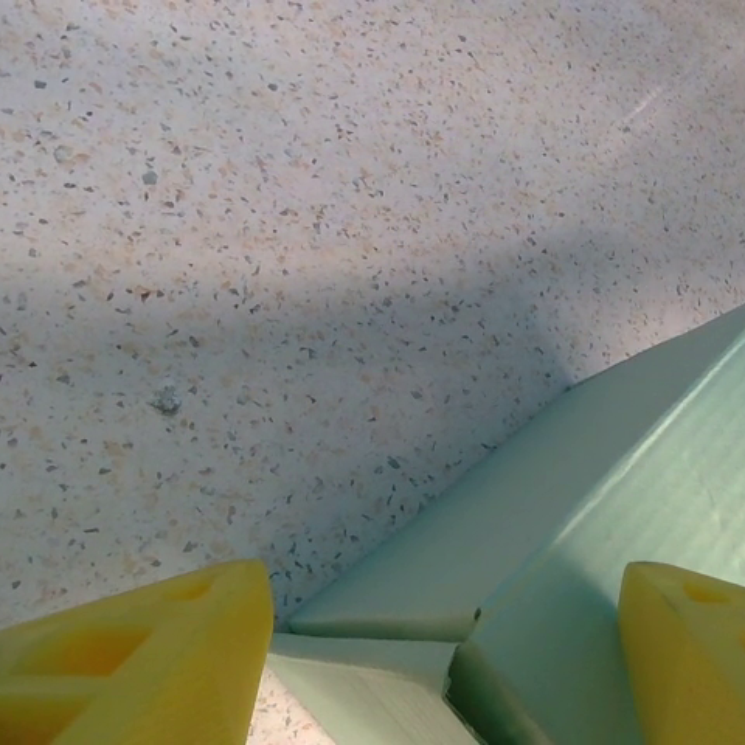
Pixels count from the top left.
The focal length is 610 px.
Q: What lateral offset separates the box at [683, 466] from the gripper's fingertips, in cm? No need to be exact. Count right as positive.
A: 5
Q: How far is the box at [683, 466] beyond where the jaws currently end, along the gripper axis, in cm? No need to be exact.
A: 3
